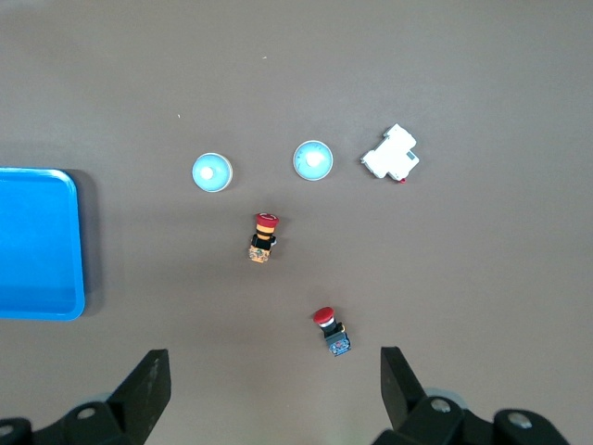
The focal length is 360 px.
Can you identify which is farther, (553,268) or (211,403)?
(211,403)

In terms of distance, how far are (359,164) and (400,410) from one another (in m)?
0.50

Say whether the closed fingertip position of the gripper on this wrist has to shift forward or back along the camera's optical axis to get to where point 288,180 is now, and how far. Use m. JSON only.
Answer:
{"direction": "forward", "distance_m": 0.430}

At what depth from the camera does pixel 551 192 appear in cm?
57.7

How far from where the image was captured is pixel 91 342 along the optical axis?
65.8 cm

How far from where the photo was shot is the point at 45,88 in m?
0.58

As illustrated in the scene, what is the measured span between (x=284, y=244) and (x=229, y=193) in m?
0.13

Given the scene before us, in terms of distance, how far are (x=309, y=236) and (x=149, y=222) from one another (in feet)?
0.91

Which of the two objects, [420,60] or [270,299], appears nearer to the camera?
[420,60]

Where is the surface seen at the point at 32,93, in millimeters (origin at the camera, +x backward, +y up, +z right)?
(-587, 216, -439)

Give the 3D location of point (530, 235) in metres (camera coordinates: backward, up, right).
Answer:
(-0.590, -0.018, 0.385)

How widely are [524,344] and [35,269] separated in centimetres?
87.7

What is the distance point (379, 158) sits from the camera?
0.55 m

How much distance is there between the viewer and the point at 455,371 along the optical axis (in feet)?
2.09

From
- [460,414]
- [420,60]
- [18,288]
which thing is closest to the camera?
[460,414]

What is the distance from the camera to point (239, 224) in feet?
2.00

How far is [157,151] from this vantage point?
23.41 inches

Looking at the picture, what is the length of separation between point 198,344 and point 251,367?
0.10 metres

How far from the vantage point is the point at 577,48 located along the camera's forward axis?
1.766 ft

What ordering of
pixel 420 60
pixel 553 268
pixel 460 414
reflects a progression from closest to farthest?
1. pixel 460 414
2. pixel 420 60
3. pixel 553 268

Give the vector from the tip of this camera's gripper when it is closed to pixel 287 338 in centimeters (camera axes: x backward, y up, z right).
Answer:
(-47.6, -14.5, -0.9)

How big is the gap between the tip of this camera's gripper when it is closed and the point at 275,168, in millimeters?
455

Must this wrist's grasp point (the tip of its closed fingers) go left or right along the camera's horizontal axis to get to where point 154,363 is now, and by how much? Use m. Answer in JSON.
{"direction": "left", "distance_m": 0.043}

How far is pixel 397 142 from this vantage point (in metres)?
0.54

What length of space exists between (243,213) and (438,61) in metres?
0.39

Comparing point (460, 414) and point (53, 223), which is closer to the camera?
point (460, 414)

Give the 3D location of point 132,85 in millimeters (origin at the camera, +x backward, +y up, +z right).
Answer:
(-578, 225, -269)
